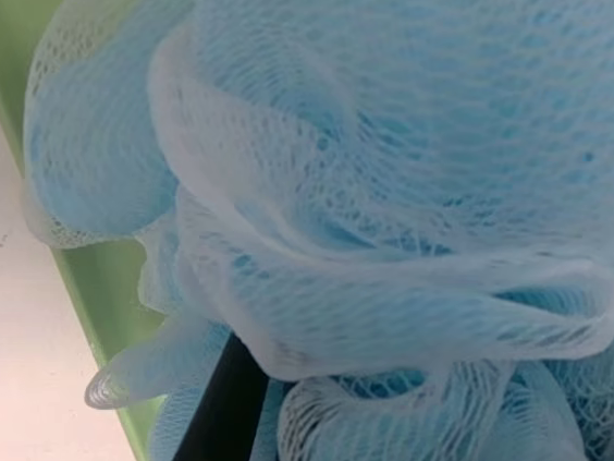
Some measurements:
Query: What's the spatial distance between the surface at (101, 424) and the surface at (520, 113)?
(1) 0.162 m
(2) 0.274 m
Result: 1
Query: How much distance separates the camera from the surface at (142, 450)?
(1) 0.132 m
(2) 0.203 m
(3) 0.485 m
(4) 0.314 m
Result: 2
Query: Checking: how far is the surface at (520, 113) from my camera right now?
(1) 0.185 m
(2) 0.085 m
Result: 2
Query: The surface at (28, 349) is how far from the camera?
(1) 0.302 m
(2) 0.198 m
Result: 2
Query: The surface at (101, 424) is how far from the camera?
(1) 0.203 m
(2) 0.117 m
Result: 1
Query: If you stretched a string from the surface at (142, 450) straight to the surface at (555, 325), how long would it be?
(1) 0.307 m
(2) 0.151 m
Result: 2
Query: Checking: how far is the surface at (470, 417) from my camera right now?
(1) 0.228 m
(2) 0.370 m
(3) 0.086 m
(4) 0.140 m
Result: 3
